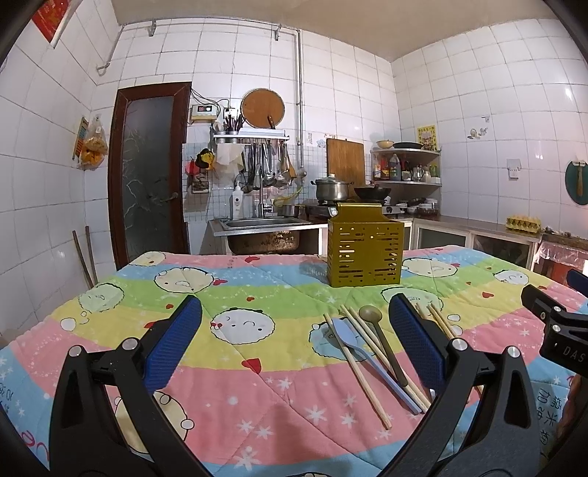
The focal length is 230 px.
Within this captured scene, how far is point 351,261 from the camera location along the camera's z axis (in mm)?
431

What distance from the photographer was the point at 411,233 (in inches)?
67.03

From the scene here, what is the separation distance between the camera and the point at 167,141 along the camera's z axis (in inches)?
55.59

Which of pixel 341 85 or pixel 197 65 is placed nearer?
pixel 197 65

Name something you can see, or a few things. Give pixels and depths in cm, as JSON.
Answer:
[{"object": "blue spatula", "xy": [347, 333], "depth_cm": 26.4}, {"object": "olive spoon", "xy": [382, 339], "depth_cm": 25.1}]

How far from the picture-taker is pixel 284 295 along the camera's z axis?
1.297 ft

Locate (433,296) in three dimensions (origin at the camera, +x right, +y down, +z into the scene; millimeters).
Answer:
(259, 116, 352)

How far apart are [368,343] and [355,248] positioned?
21.0 centimetres

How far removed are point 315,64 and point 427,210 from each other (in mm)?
1751

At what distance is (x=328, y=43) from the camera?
175.6cm

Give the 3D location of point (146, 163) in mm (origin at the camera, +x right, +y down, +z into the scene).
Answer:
(-1099, -526, 1381)

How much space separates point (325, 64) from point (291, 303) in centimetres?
231.6

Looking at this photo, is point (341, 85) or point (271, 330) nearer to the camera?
point (271, 330)

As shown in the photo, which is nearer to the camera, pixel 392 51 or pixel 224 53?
pixel 224 53

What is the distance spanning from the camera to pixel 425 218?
1672 millimetres

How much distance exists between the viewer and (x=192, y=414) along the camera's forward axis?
137 millimetres

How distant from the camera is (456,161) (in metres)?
1.696

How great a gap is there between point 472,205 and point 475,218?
5.10 inches
